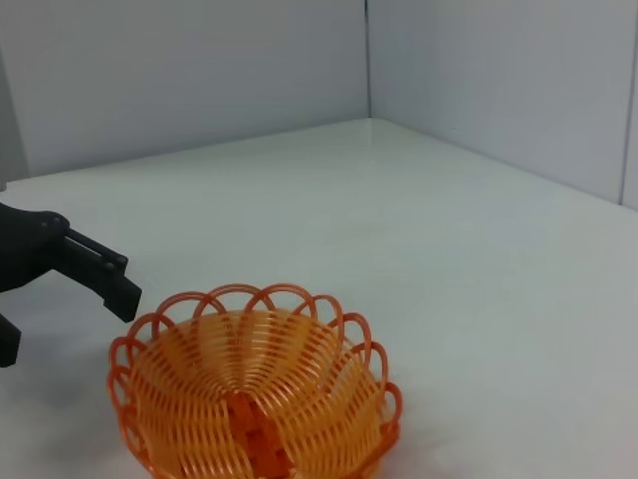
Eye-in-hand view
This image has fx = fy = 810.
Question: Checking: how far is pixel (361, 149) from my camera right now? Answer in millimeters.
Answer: 876 mm

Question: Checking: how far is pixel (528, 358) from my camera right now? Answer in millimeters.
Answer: 454 mm

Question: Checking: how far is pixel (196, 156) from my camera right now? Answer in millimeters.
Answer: 890 mm

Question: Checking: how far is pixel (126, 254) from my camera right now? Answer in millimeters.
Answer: 634 mm

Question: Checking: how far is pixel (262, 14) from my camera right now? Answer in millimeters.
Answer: 908 mm

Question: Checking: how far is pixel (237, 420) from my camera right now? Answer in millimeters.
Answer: 396 mm

